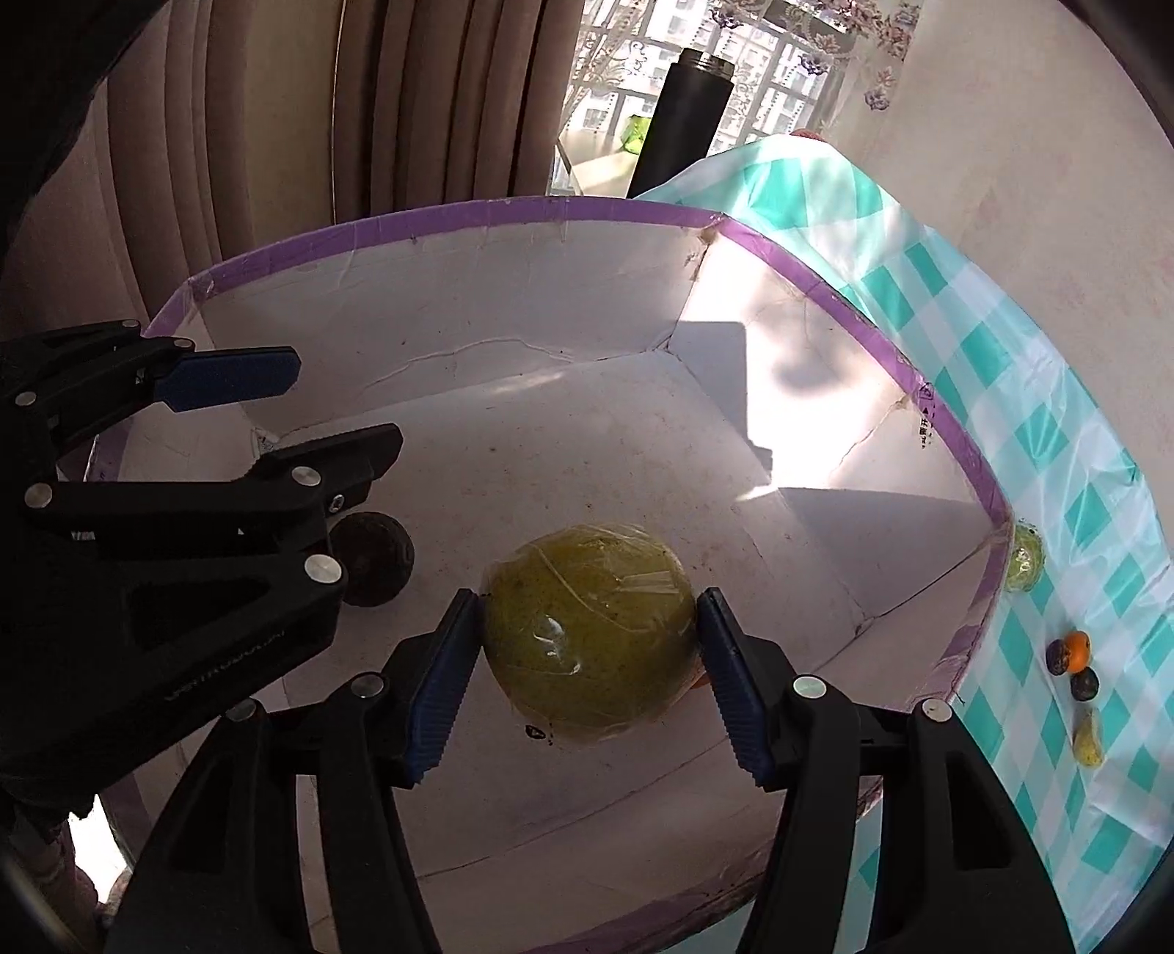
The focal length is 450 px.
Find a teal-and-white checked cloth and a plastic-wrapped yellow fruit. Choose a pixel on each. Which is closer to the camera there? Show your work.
Teal-and-white checked cloth: pixel (935, 323), depth: about 33.6 cm
Plastic-wrapped yellow fruit: pixel (588, 614), depth: about 9.9 cm
Comparison: 9.9 < 33.6
Closer: plastic-wrapped yellow fruit
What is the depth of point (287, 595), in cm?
6.3
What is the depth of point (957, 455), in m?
0.165
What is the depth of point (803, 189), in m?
0.254
